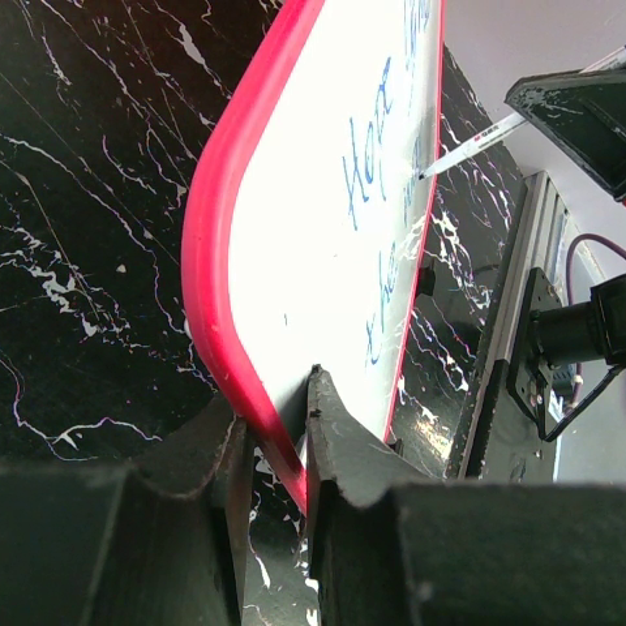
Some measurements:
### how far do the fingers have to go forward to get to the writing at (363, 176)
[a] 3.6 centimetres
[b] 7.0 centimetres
[b] 7.0 centimetres

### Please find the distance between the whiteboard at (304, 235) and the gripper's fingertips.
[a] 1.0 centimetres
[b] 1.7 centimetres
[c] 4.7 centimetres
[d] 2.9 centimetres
[c] 4.7 centimetres

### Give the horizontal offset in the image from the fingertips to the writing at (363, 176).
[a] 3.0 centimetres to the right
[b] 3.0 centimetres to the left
[a] 3.0 centimetres to the right

